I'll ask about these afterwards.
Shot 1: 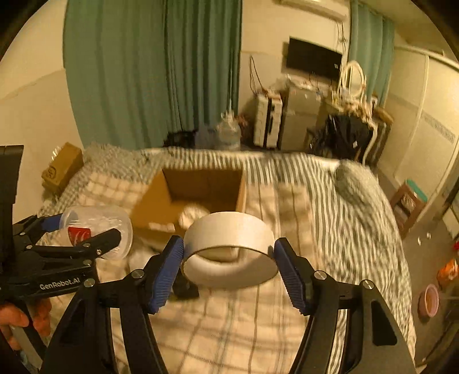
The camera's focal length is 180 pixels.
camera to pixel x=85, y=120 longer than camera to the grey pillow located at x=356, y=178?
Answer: Yes
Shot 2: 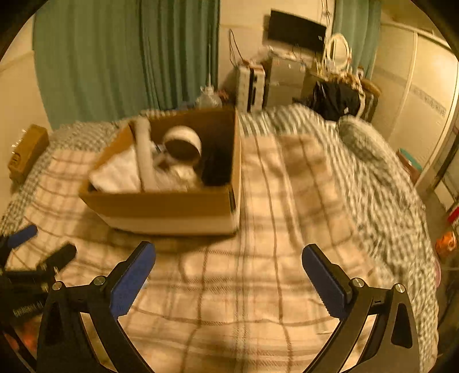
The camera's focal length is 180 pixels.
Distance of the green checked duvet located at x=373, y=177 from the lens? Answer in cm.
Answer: About 32.3 cm
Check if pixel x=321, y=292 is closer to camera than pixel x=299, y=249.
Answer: Yes
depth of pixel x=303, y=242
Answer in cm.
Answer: About 23.0 cm
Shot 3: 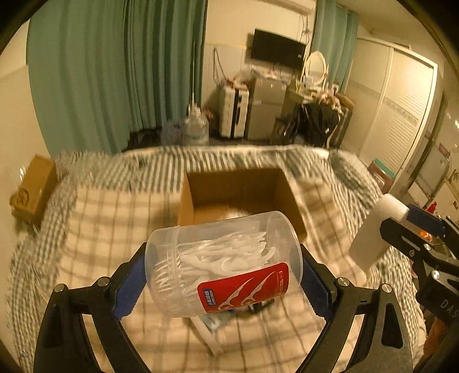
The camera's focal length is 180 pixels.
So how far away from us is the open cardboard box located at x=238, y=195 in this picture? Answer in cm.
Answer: About 41.3 cm
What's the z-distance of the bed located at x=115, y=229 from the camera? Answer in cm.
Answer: About 32.2 cm
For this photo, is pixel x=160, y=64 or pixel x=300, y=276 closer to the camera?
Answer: Pixel x=300, y=276
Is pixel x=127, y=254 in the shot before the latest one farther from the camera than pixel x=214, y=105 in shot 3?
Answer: No
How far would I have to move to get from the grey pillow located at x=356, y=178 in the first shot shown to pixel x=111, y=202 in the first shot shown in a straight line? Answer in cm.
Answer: About 78.3 cm
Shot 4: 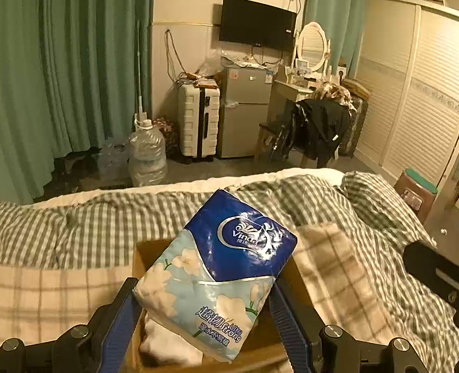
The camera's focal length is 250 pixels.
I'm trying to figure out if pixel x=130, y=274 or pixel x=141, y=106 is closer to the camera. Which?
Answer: Pixel x=130, y=274
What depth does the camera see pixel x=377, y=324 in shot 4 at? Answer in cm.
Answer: About 30.0 cm
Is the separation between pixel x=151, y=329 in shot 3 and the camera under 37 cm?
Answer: Yes
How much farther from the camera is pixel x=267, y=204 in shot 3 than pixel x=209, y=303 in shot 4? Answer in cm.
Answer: 34.5 cm
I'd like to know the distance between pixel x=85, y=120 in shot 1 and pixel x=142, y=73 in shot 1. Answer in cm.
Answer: About 83.2 cm
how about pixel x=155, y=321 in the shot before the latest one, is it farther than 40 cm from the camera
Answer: No
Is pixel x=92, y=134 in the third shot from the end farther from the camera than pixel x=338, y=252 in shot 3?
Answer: Yes
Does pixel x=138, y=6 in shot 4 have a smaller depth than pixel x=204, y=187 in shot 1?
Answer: No
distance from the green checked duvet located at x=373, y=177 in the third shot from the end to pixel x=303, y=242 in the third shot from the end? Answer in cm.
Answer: About 28.3 cm
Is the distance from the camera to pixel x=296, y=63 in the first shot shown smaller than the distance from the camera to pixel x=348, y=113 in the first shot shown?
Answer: No
